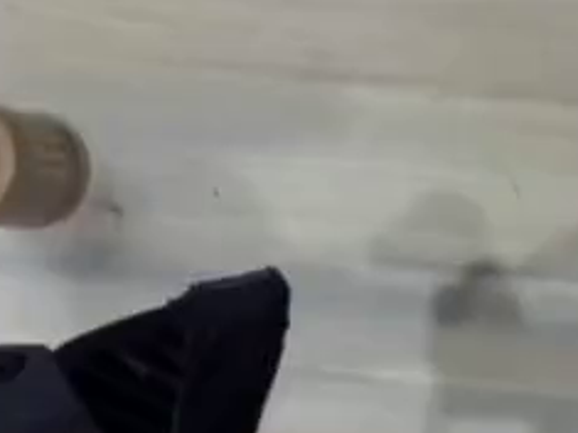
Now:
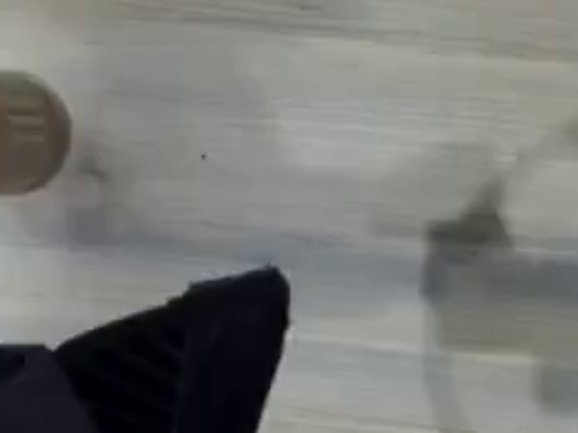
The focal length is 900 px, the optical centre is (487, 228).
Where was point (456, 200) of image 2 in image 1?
[455, 237]
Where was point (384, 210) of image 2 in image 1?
[388, 244]
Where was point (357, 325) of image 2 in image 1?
[360, 356]
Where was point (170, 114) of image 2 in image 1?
[187, 153]
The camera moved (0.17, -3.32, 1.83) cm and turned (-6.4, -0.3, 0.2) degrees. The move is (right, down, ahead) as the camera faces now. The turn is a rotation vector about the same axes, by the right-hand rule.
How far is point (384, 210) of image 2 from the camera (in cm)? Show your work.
Same point in image 1: (388, 244)
Lens distortion: small
Corrected for the turn = (388, 244) rotated by (6.4, 0.3, -0.2) degrees = (392, 144)
Shift in y = 144 - 210 = -66 px
Pixels from centre = 144 - 228 = -84 px
Depth = (focal length * move down - pixels from centre * move ahead) / shift = (900 * (-3.32) - (-84) * 1.83) / (-66) = (-2988 - (-153.72)) / (-66) = -2834.28 / (-66) = 42.9 cm
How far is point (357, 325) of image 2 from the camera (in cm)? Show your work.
Same point in image 1: (360, 356)
Lens distortion: small
Corrected for the turn = (360, 356) rotated by (6.4, 0.3, -0.2) degrees = (366, 255)
Shift in y = 255 - 325 = -70 px
Pixels from centre = 255 - 228 = 27 px
Depth = (focal length * move down - pixels from centre * move ahead) / shift = (900 * (-3.32) - 27 * 1.83) / (-70) = (-2988 - 49.41) / (-70) = -3037.41 / (-70) = 43.4 cm
